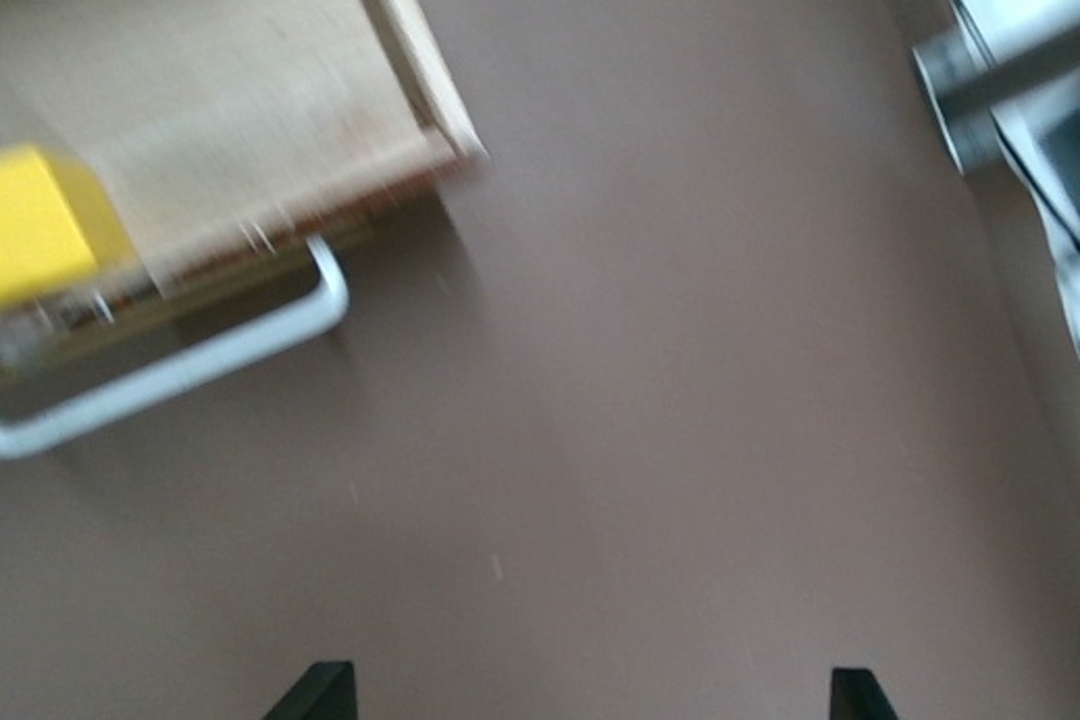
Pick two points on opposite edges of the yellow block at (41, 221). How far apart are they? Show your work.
True size ≈ 5.7 cm
Edge pixels: (18, 148), (62, 287)
Size in the image = √((62 - 18)² + (287 - 148)²) = 146 px
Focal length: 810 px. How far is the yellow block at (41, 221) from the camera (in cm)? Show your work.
Distance from the camera = focal length · true size / size in the image = 810 · 5.7 / 146 = 31.6 cm
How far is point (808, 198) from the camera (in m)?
0.563
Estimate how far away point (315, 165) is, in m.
0.383
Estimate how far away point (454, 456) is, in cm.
52.1
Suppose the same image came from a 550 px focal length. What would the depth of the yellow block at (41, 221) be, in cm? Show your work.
Distance from the camera = focal length · true size / size in the image = 550 · 5.7 / 146 = 21.5 cm
